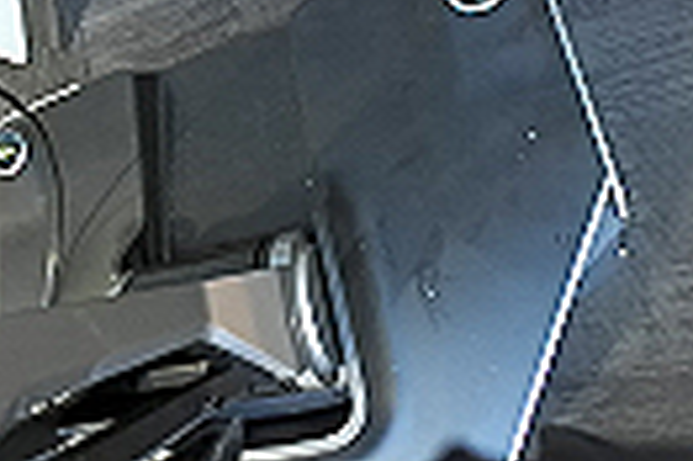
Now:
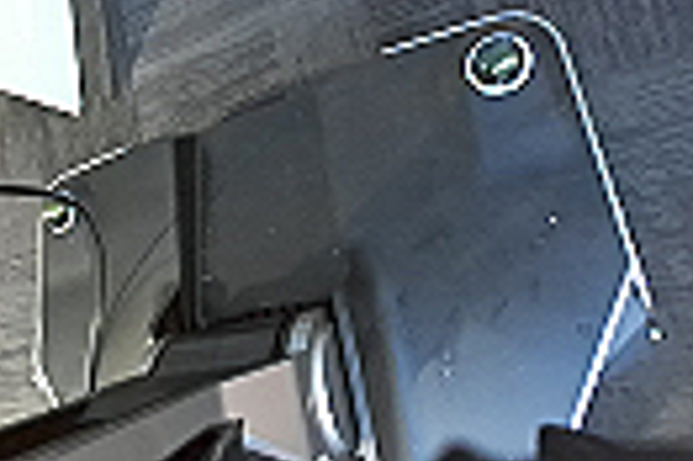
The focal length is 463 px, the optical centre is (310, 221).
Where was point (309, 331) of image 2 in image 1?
[289, 251]
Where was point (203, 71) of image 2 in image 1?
[161, 20]
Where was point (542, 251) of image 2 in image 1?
[521, 166]
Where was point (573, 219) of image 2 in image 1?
[552, 134]
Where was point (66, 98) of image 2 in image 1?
[9, 44]
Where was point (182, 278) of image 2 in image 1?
[147, 217]
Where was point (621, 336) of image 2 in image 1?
[599, 243]
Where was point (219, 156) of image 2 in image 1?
[184, 93]
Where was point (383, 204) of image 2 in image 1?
[360, 128]
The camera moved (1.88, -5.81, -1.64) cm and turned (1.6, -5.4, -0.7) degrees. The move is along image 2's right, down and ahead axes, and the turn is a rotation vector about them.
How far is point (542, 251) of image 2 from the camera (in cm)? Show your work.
In image 1: (521, 166)
Lens distortion: small
Corrected for the turn = (521, 166) rotated by (-1.6, 5.4, 0.7) degrees = (576, 180)
Parallax in y = 180 - 251 = -71 px
Pixels from centre = 180 - 221 = -41 px
Depth = (focal length × move down - pixels from centre × move ahead) / parallax = (463 × (-5.81) - (-41) × (-1.64)) / (-71) = (-2690.03 - 67.24) / (-71) = -2757.27 / (-71) = 38.8 cm
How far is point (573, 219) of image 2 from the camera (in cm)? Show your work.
In image 1: (552, 134)
Lens distortion: small
Corrected for the turn = (552, 134) rotated by (-1.6, 5.4, 0.7) degrees = (610, 146)
Parallax in y = 146 - 219 = -73 px
Pixels from centre = 146 - 221 = -75 px
Depth = (focal length × move down - pixels from centre × move ahead) / parallax = (463 × (-5.81) - (-75) × (-1.64)) / (-73) = (-2690.03 - 123) / (-73) = -2813.03 / (-73) = 38.5 cm
